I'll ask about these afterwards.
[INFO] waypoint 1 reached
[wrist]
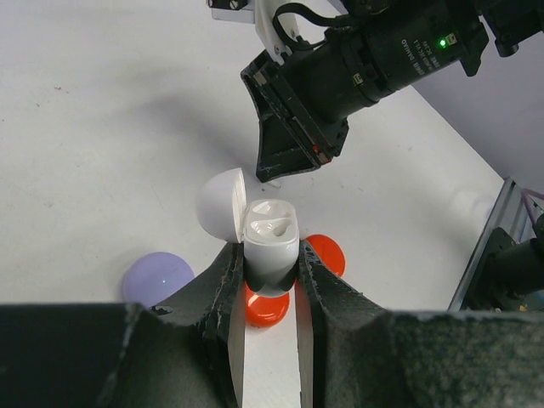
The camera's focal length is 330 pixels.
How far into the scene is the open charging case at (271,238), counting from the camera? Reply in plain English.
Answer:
Along the camera's viewing axis, the open charging case at (271,238) is 4.6 inches out.
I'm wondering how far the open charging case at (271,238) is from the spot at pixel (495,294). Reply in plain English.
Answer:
A straight line from the spot at pixel (495,294) to the open charging case at (271,238) would be 17.1 inches long.
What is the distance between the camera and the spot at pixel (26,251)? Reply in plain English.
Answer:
The camera is separated from the spot at pixel (26,251) by 8.6 inches.
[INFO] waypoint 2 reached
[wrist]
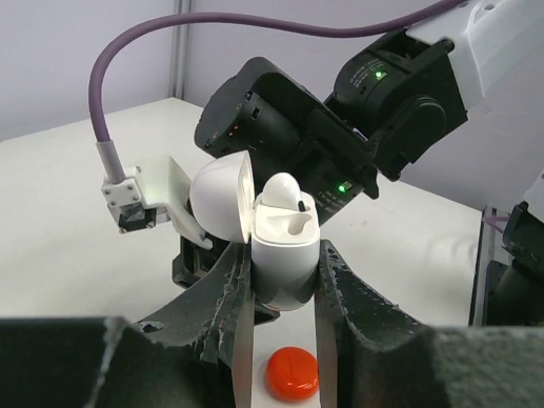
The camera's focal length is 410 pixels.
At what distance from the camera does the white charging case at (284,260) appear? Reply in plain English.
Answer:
Along the camera's viewing axis, the white charging case at (284,260) is 4.5 inches out.
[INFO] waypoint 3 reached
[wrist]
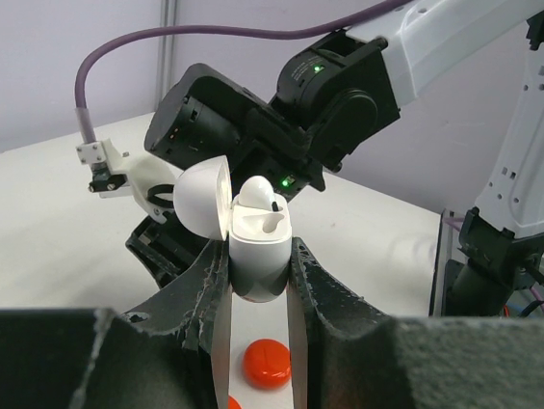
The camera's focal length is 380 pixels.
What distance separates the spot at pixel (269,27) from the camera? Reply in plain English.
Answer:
The spot at pixel (269,27) has a depth from the camera of 31.7 inches.
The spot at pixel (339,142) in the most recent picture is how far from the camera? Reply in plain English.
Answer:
Seen from the camera, the spot at pixel (339,142) in the most recent picture lies at a depth of 10.1 inches.
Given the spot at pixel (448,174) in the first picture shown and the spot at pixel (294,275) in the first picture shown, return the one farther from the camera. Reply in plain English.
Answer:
Of the spot at pixel (448,174) in the first picture shown and the spot at pixel (294,275) in the first picture shown, the more remote from the camera is the spot at pixel (448,174) in the first picture shown.
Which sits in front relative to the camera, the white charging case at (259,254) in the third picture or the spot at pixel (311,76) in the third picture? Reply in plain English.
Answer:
In the depth comparison of the white charging case at (259,254) in the third picture and the spot at pixel (311,76) in the third picture, the closer one is the white charging case at (259,254) in the third picture.
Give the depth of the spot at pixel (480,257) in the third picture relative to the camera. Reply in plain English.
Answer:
The spot at pixel (480,257) in the third picture sits 18.0 inches from the camera.
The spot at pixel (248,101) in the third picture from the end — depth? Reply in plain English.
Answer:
The camera is separated from the spot at pixel (248,101) in the third picture from the end by 16.1 inches.
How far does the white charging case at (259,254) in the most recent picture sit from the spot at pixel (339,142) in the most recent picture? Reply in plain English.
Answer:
The distance separating the spot at pixel (339,142) in the most recent picture and the white charging case at (259,254) in the most recent picture is roughly 6.3 inches.
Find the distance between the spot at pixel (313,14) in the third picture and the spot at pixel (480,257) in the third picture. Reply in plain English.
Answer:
The spot at pixel (313,14) in the third picture and the spot at pixel (480,257) in the third picture sit about 22.1 inches from each other.
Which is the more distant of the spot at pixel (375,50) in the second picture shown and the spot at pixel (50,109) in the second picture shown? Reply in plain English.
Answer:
Given the spot at pixel (375,50) in the second picture shown and the spot at pixel (50,109) in the second picture shown, the farther one from the lens is the spot at pixel (50,109) in the second picture shown.
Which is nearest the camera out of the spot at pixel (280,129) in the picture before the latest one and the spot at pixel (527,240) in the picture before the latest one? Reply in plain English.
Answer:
Checking the spot at pixel (280,129) in the picture before the latest one against the spot at pixel (527,240) in the picture before the latest one, the one with less depth is the spot at pixel (280,129) in the picture before the latest one.
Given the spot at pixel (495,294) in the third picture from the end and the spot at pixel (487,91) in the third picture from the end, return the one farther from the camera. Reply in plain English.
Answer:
Depth comparison of the spot at pixel (495,294) in the third picture from the end and the spot at pixel (487,91) in the third picture from the end: the farther is the spot at pixel (487,91) in the third picture from the end.
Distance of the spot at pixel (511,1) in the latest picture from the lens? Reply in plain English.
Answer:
In camera coordinates, the spot at pixel (511,1) in the latest picture has a depth of 10.2 inches.
